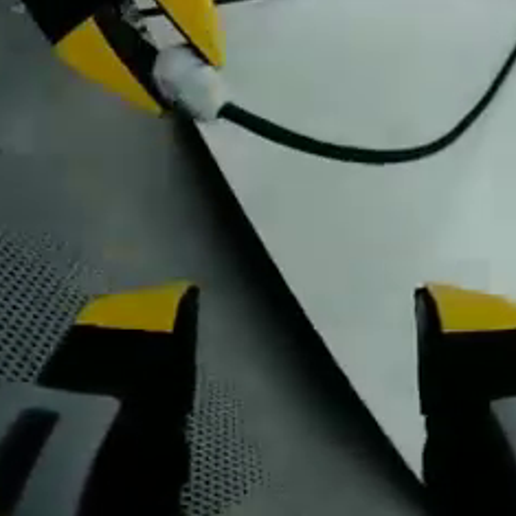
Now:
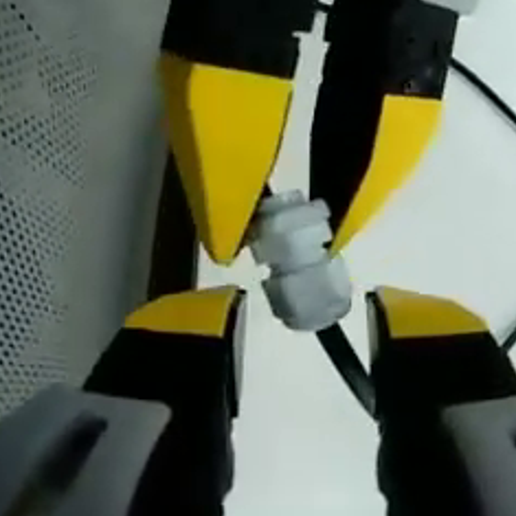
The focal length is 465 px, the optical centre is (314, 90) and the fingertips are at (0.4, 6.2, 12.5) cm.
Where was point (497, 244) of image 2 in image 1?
[452, 54]
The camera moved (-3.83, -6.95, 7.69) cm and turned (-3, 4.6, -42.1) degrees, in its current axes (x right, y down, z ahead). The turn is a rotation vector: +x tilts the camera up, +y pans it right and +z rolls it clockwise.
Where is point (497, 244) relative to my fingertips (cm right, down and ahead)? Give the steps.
In image 1: (452, 54)
Lens distortion: too large to triangulate
Depth by eye ≈ 25.6 cm
Right of the camera ≈ 11.1 cm
Down from the camera ≈ 9.4 cm
From the fingertips = (right, down, depth) - fingertips = (11.1, 9.4, 25.6) - (0.4, 6.2, 12.5) = (10.7, 3.2, 13.1) cm
Between the fingers? no
